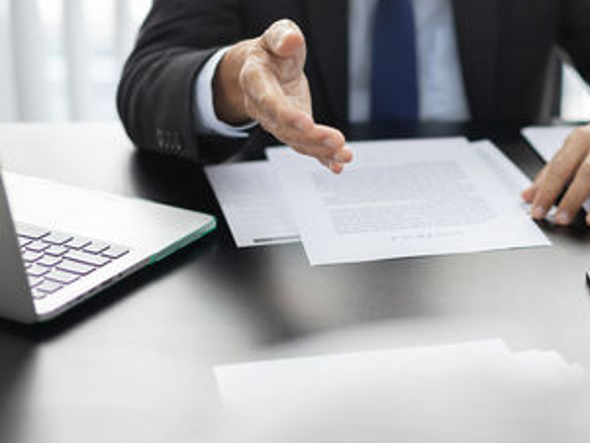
Prompt: Wider than 0.1 meters? I mean the shirt cuff seen at 206,104.
A. Yes B. No
Response: B

Prompt: How far would I have to move to get from the shirt cuff seen at 206,104 to the navy blue necktie seen at 394,42 in a straight line?
A. 1.56 meters B. 0.40 meters C. 0.79 meters
Response: B

Prompt: Is the navy blue necktie or is the shirt cuff seen at 206,104 the farther one from the camera?
A. the shirt cuff B. the navy blue necktie
Response: B

